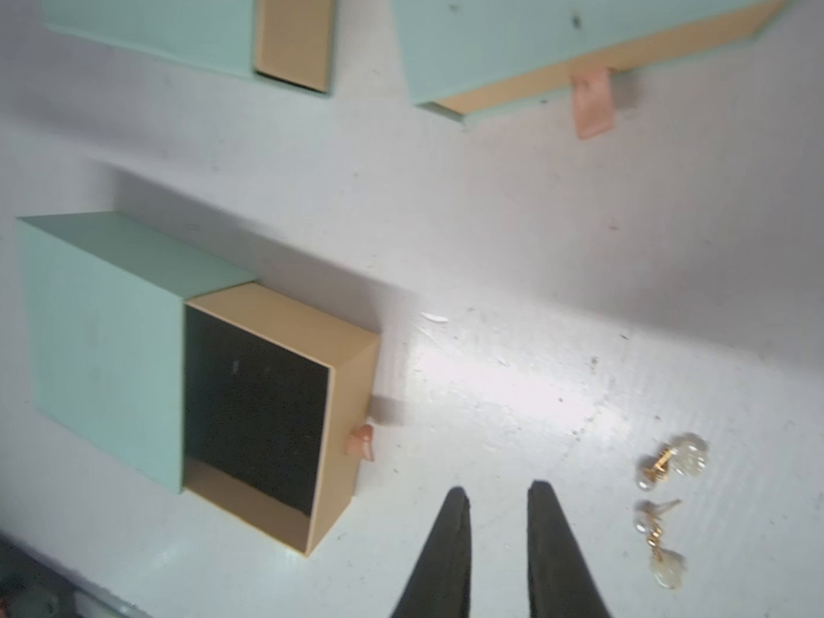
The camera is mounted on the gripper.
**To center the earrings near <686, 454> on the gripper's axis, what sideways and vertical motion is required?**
7.4 cm to the right, then 2.6 cm down.

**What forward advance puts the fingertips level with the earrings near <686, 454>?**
3.6 cm.

